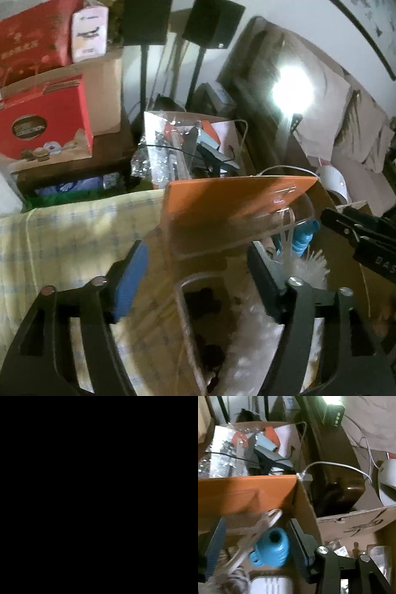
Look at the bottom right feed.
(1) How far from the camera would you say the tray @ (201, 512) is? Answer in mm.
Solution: 208 mm
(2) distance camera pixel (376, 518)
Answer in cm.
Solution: 24.6 cm
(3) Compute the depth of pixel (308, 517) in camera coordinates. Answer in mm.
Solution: 173 mm
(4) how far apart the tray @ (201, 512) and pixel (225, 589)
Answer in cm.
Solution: 13.2 cm
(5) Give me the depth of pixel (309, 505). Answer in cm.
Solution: 16.5 cm
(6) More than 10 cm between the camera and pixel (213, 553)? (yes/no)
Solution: no
